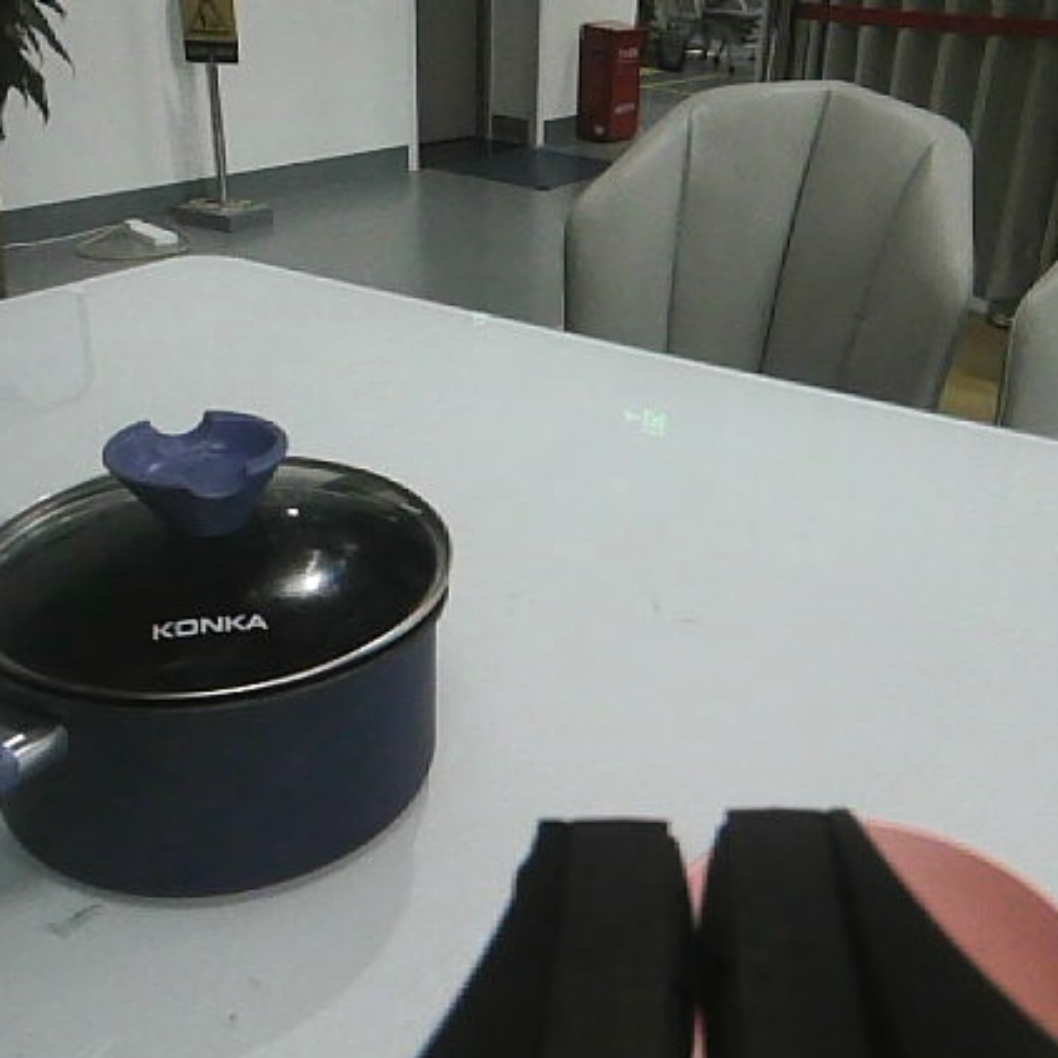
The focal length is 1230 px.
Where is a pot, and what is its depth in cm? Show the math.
Pixel: (191, 638)
Opposite edges: (95, 886), (277, 430)
Apparent size = sqrt((277 - 95)**2 + (886 - 430)**2) = 491 px
Physical size ~ 17.0 cm
Depth = focal length * physical size / apparent size = 1230 * 17.0 / 491 = 42.6 cm
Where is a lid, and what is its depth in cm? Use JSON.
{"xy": [126, 590], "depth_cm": 42.6}
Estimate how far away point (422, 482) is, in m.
0.762
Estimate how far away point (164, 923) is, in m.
0.424
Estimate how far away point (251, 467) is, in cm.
42.8
